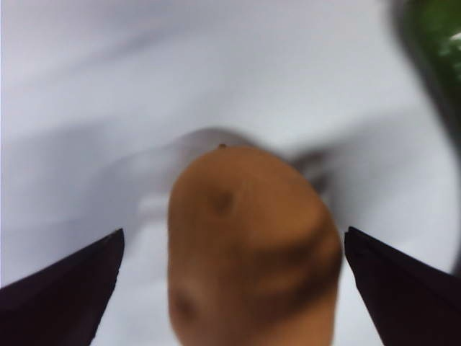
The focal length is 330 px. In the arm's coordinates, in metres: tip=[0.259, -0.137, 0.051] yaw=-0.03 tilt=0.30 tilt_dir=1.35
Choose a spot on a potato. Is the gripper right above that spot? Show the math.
Potato: pixel (252, 252)
Going straight down, the gripper lands at: (235, 239)
Offset right in the image ≈ 0.004 m
Offset up in the image ≈ 0.003 m
Image right, in the arm's axes = (cos(yaw), sin(yaw)) = (cos(-0.03), sin(-0.03)) = (1.000, -0.030)
Image up, in the arm's axes = (-sin(yaw), cos(yaw)) = (0.030, 1.000)
Move = offset right × image right + offset up × image up = 0.004 × (1.000, -0.030) + 0.003 × (0.030, 1.000) = (0.004, 0.003) m
Target = tip + move = (0.259, -0.137) + (0.004, 0.003) = (0.263, -0.134) m
Distance to move = √(0.004² + 0.003²) = 0.005 m
Lined up (within 0.02 m)? 0.005 < 0.02, so yes
